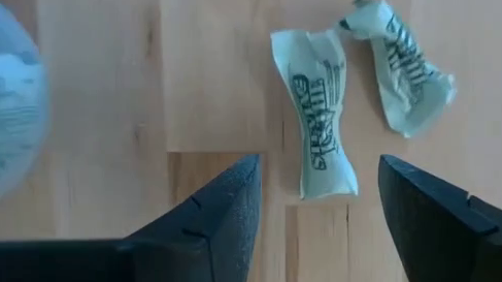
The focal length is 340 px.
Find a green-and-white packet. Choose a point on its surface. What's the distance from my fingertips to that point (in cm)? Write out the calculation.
Where the fingertips would meet: at (325, 166), depth ~ 10.9 cm
Green-and-white packet: at (308, 53), depth ~ 11.3 cm
Forward = object depth - fingertip depth = 11.3 - 10.9 = 0.4 cm
Right of the fingertips ~ -0.5 cm
Down from the fingertips ~ -3.7 cm
Distance = sqrt(forward**2 + right**2 + down**2) = sqrt(0.4**2 + (-0.5)**2 + (-3.7)**2) = 3.8 cm
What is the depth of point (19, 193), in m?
0.125
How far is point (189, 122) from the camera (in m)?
0.124
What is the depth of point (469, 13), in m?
0.124
